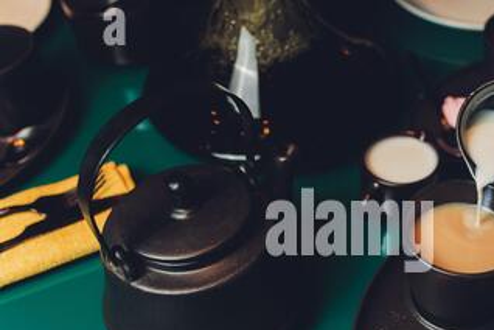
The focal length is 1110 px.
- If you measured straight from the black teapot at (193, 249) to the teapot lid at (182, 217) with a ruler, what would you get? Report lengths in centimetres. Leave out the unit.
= 2.8
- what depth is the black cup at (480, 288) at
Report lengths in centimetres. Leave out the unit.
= 75.4
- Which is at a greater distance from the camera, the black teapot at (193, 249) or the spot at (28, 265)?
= spot at (28, 265)
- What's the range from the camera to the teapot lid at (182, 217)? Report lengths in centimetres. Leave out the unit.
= 75.2
